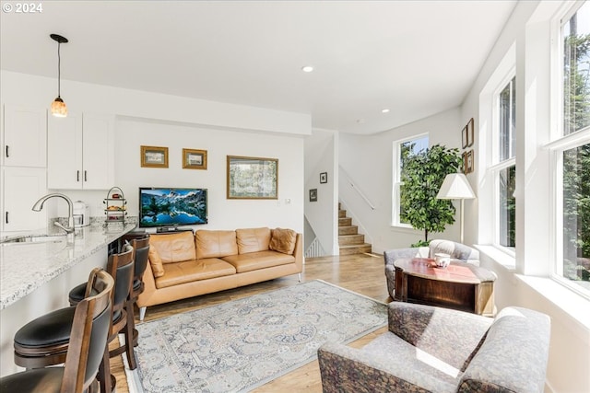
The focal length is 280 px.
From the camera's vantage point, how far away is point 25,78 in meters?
3.46

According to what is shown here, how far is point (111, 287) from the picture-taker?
99 centimetres

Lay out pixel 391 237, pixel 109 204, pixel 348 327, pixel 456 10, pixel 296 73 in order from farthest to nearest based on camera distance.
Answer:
pixel 391 237, pixel 109 204, pixel 296 73, pixel 348 327, pixel 456 10

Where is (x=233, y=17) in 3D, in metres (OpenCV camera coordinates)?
(-0.52, -1.51, 2.38)

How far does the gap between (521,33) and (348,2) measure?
139 cm

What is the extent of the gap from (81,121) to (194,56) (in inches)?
76.1

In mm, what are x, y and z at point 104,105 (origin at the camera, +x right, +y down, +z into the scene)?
(-2597, -1245, 3836)

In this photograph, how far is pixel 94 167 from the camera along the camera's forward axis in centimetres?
380

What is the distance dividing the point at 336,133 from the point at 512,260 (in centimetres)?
430

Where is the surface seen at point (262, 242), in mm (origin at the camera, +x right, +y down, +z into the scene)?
(-523, 736, 4492)

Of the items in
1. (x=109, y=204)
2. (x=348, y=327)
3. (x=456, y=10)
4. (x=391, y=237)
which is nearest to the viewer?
(x=456, y=10)

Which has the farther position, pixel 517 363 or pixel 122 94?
pixel 122 94

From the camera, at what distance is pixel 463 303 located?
2514 millimetres

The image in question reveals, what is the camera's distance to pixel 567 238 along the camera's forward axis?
6.33ft

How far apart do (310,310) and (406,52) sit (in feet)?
9.73

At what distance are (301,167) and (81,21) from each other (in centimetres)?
384

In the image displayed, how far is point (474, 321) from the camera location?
1487 millimetres

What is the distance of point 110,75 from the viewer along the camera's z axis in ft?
11.5

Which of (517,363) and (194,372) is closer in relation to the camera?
(517,363)

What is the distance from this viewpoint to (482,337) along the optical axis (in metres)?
1.41

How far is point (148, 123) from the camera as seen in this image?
4324mm

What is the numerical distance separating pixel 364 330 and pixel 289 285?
1.56m

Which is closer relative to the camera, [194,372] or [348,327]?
[194,372]
